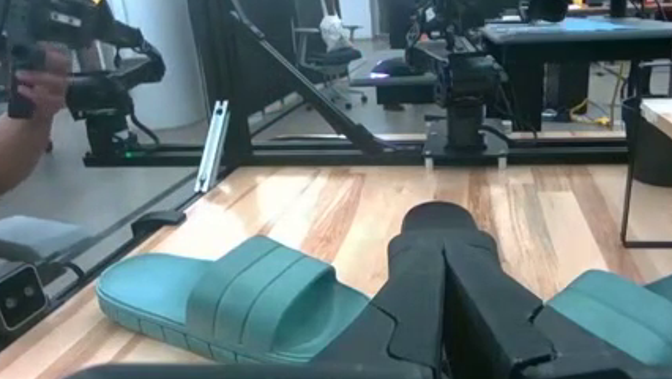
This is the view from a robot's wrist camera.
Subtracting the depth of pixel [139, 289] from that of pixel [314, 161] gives 0.37 m.
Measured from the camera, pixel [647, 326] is 0.29 m away.
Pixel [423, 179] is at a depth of 0.72 m.
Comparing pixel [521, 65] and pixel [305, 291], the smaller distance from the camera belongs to pixel [305, 291].
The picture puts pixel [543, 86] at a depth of 1.08 m.
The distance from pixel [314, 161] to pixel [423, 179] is 0.19 m.
